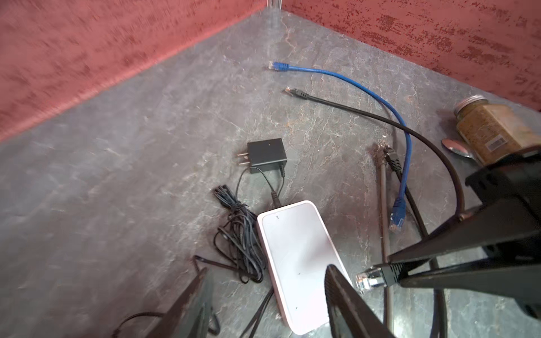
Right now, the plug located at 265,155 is 6.7 in from the gripper tips.
